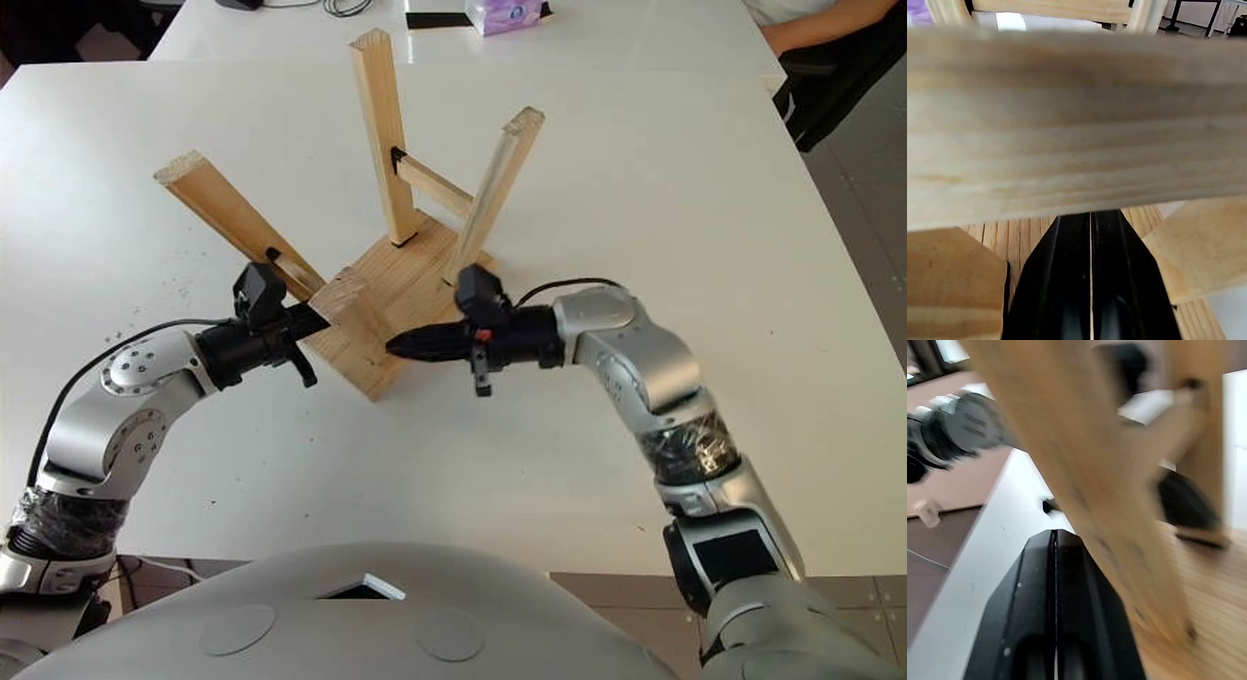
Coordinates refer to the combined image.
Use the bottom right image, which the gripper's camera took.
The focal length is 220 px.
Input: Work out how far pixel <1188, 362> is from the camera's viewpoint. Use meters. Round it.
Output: 0.14
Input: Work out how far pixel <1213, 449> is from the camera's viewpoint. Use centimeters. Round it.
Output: 16
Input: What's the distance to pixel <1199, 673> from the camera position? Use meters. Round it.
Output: 0.14
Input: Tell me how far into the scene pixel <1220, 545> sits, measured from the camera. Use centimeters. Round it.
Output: 21
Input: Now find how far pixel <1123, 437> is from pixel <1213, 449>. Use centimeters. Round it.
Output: 11
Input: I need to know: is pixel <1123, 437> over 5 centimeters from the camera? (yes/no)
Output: yes
